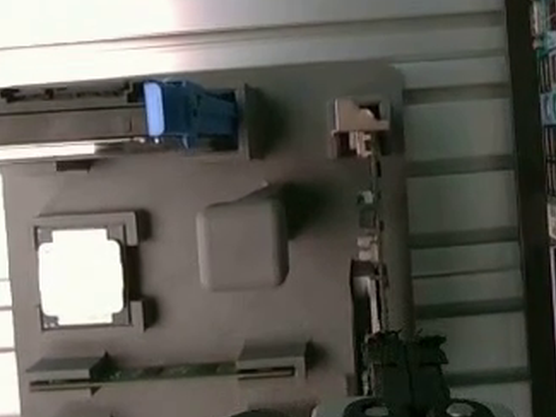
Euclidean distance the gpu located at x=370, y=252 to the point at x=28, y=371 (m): 0.195
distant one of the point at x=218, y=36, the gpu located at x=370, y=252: point at x=218, y=36
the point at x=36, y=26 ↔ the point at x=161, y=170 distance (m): 0.105
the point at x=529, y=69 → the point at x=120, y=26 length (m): 0.221
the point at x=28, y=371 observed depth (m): 0.371
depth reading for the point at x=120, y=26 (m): 0.376
